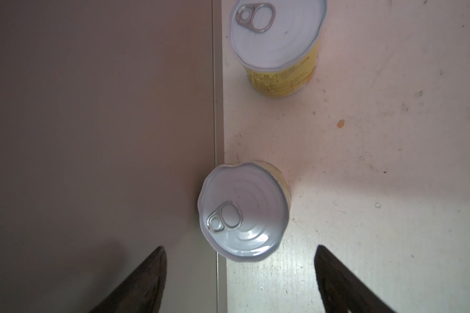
Am I to the right of the yellow can at [276, 26], meaning I should slide left? (yes/no)
=> no
In the wrist camera image, does the gripper need to move up or down to point straight at the yellow can at [276, 26]?
=> up
At what distance from the camera does the yellow can at [276, 26] appear? (Unit: mm) No need to be exact.
=> 134 mm
